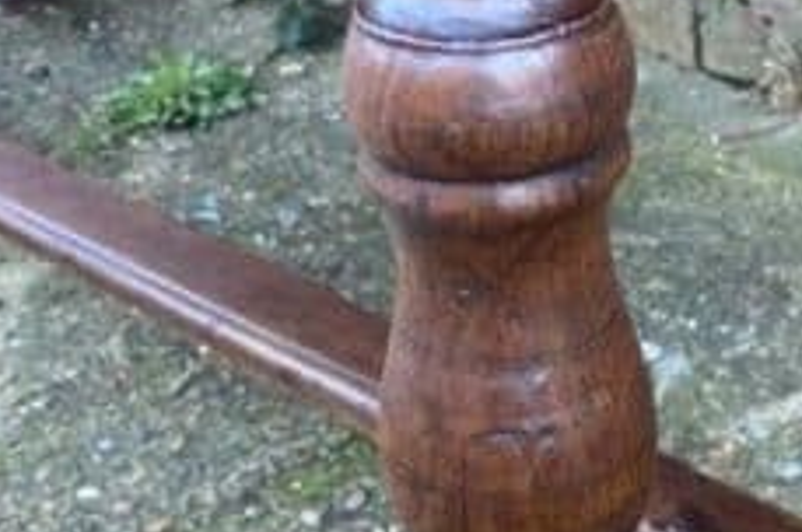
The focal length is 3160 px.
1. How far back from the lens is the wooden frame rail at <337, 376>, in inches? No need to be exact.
About 53 in from the camera.
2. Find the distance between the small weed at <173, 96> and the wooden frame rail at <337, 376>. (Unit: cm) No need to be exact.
roughly 51 cm
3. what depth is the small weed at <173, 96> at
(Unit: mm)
It's about 1823 mm away.
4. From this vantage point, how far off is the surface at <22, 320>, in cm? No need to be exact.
The camera is 160 cm from the surface at <22, 320>.
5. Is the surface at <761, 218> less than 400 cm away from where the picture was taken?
yes
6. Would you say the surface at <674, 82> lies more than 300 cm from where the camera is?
no
